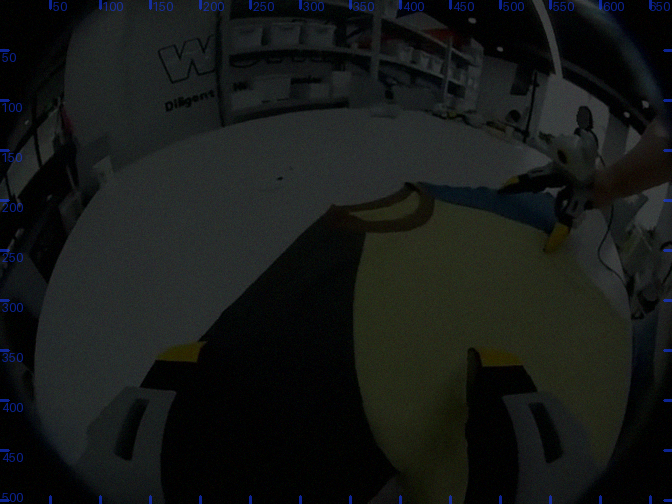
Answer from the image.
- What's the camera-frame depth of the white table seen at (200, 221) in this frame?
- 0.215 m
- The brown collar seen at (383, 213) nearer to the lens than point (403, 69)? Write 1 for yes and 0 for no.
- 1
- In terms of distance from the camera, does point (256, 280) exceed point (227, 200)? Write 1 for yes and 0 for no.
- 0
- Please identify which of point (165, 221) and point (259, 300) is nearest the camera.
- point (259, 300)
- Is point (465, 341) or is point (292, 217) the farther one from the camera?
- point (292, 217)
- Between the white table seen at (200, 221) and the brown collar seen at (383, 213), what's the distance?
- 0.204 m
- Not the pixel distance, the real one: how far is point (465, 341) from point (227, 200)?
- 0.285 m
